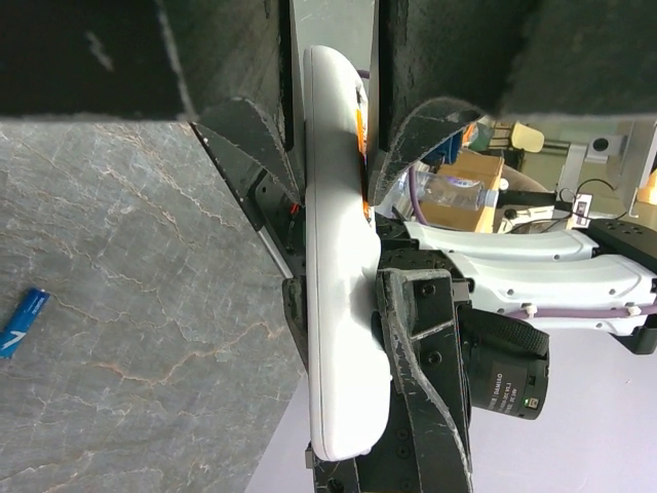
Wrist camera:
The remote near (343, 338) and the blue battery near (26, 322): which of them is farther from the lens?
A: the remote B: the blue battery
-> B
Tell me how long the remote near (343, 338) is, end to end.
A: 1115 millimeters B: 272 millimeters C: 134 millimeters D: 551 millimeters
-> C
